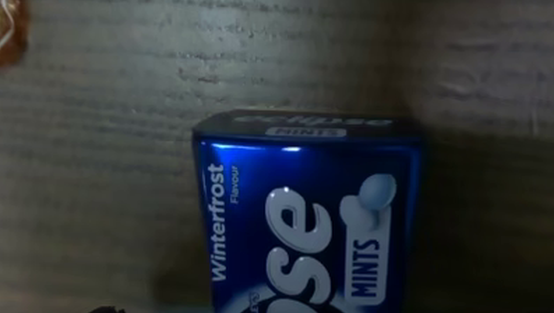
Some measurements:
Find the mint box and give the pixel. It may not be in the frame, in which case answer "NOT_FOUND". (303,264)
